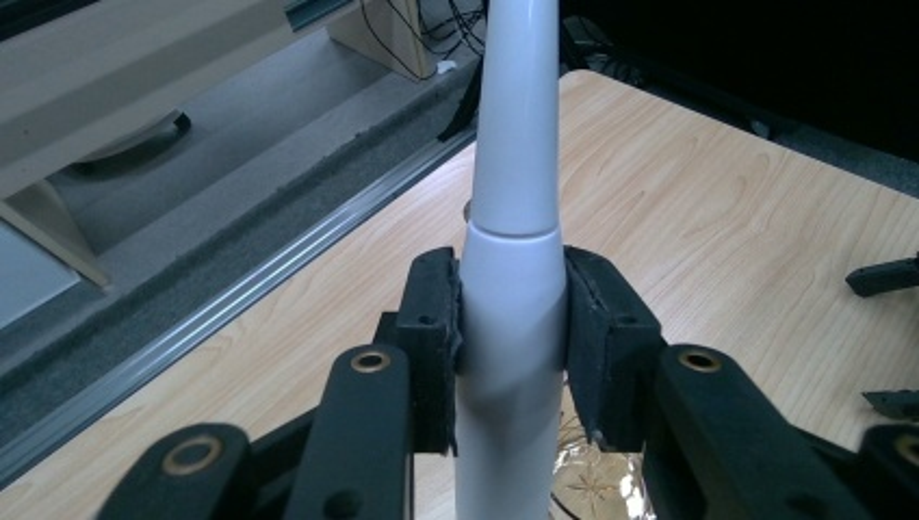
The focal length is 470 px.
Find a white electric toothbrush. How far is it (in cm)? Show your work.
Location: (512, 265)
Edge pixels: (462, 258), (562, 261)
Apparent size = √((562 - 462)² + (261 - 258)²) = 100 px
True size ≈ 1.9 cm
Depth = focal length × true size / apparent size = 470 × 1.9 / 100 = 8.9 cm
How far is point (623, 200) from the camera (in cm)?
44.6
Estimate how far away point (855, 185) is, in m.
0.42
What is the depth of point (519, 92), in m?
0.08
